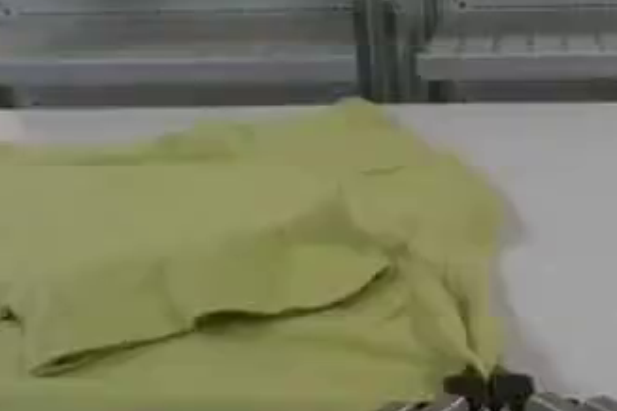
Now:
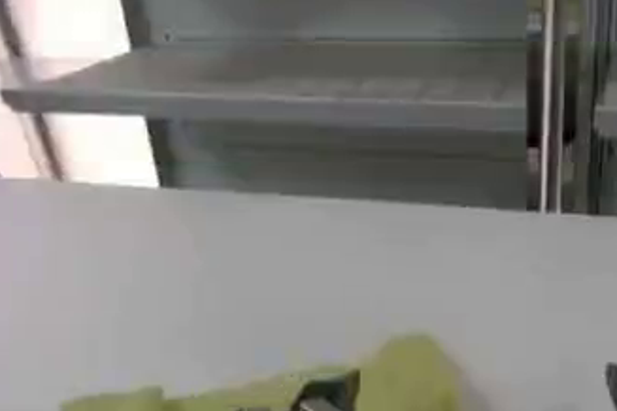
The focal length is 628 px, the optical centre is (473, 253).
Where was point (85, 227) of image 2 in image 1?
out of view
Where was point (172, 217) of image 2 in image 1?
[61, 125]
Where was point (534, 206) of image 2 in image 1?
hidden
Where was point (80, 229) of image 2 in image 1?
out of view
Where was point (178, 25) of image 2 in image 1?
[17, 1]
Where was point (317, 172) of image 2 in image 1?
hidden
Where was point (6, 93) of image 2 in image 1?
out of view
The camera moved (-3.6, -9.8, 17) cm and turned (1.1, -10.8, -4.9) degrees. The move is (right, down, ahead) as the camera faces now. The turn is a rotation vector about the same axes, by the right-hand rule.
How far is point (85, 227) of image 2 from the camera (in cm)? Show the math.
Match in image 1: out of view, so can't triangulate
Estimated depth ≈ 39.6 cm
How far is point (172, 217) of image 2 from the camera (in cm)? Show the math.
Match in image 1: (61, 125)
Lens distortion: too large to triangulate
Estimated depth ≈ 40.6 cm
